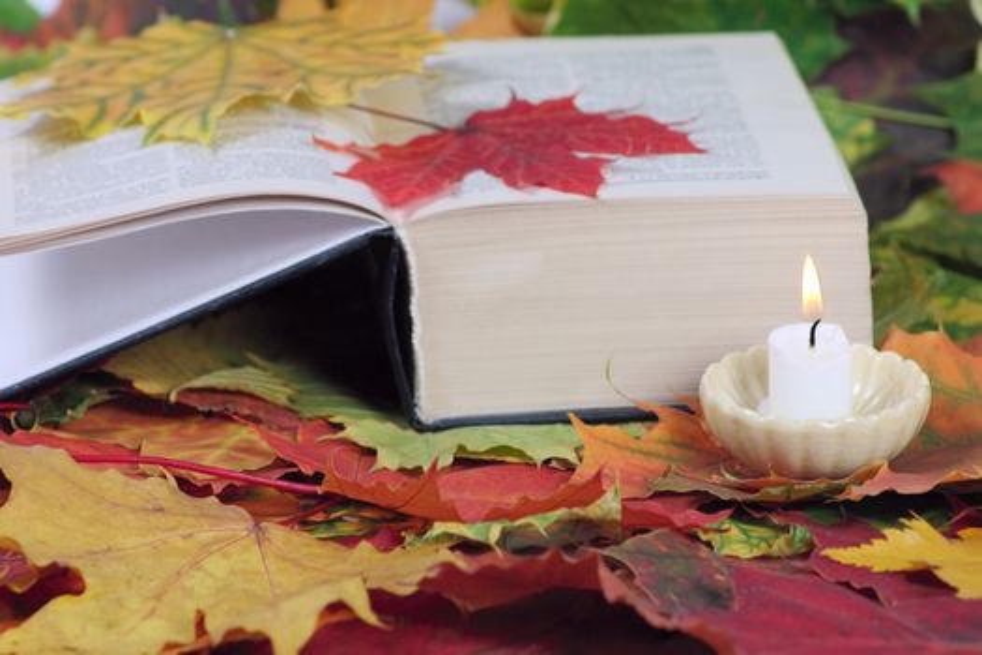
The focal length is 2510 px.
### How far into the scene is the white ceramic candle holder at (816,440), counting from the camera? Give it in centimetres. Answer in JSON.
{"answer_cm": 71.7}

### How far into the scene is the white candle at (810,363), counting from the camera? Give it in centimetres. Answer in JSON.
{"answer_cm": 72.4}

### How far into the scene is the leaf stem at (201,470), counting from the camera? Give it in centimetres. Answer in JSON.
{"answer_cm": 75.3}

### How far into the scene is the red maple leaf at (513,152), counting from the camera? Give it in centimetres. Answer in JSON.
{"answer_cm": 81.2}

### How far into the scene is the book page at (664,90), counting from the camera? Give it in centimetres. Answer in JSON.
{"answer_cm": 87.8}

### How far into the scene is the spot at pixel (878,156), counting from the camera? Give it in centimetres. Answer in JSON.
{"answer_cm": 99.0}

